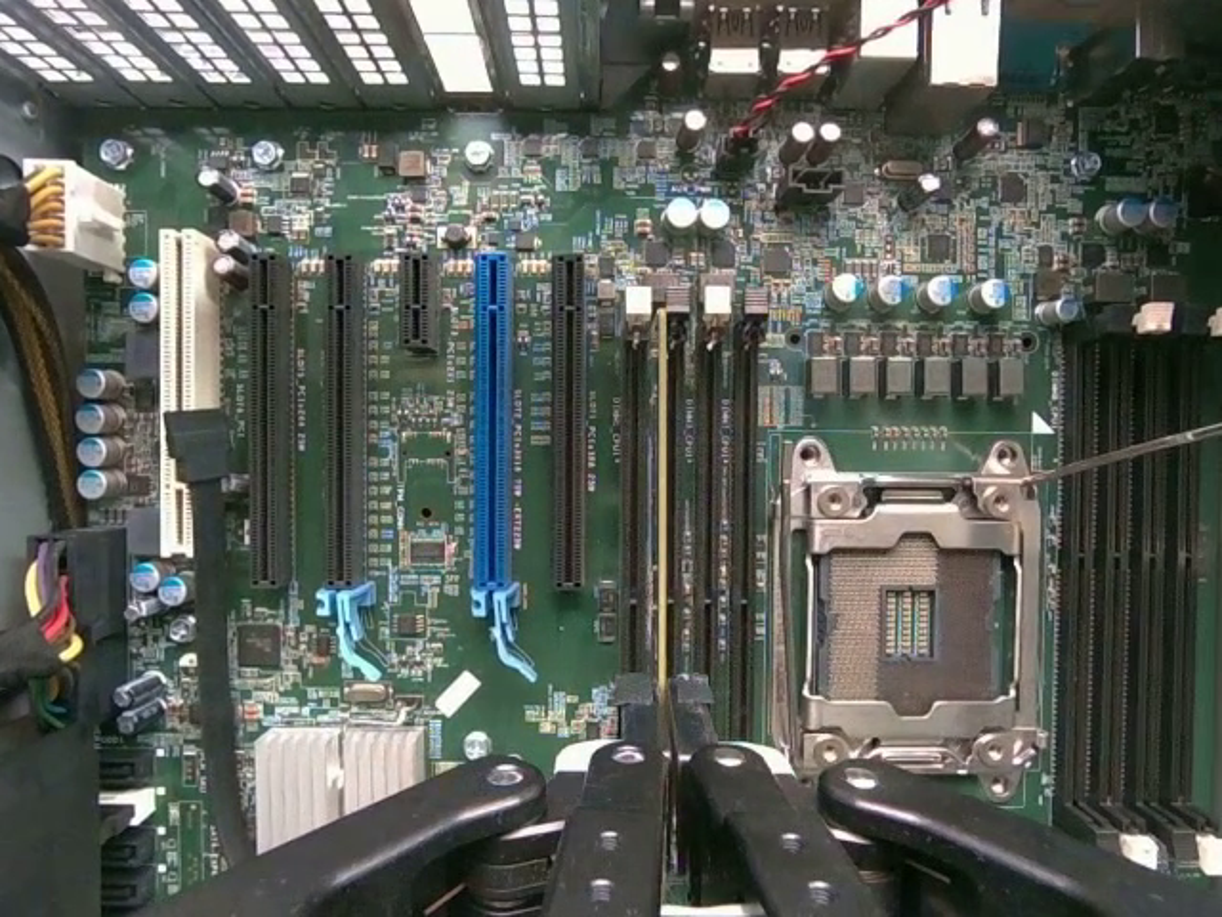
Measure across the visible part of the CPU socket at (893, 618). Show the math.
Actual size ~ 6.9 cm
Endpoints: (806, 620), (1039, 616)
Apparent size = sqrt((1039 - 806)**2 + (620 - 616)**2) = 233 px
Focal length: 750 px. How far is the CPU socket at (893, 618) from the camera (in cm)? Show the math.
Depth = focal length * actual size / apparent size = 750 * 6.9 / 233 = 22.2 cm
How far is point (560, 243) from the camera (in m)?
0.21
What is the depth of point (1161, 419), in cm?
21.5
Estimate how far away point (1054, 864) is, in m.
0.07
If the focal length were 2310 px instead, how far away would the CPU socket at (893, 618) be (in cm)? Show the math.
Depth = focal length * actual size / apparent size = 2310 * 6.9 / 233 = 68.4 cm
